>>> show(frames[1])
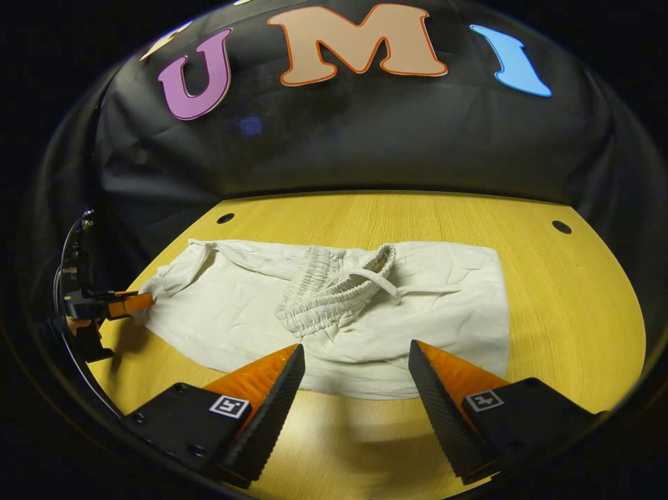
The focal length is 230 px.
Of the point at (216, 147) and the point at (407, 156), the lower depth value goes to the point at (407, 156).
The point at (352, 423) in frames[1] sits 14.9 cm from the camera.
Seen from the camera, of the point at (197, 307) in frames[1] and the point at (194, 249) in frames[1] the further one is the point at (194, 249) in frames[1].
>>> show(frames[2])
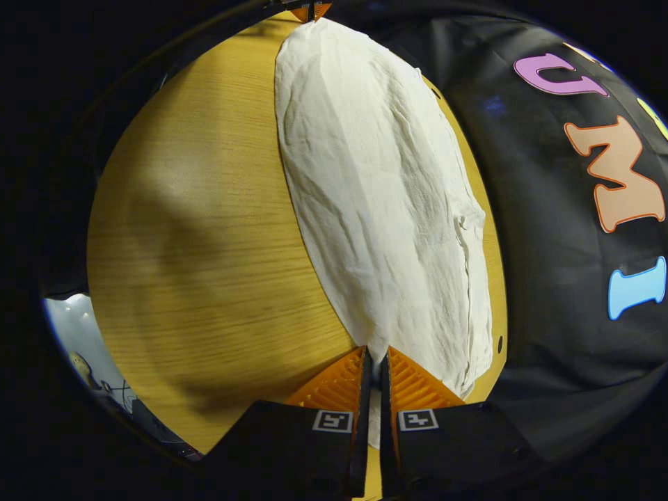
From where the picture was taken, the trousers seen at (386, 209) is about 16.2 cm away.
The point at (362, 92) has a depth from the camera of 17.7 cm.
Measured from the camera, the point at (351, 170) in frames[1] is 52.4 cm away.
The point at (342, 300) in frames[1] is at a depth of 22.3 cm.
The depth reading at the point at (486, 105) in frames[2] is 42.5 cm.
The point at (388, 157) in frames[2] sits 17.8 cm from the camera.
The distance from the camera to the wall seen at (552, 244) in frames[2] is 39.7 cm.
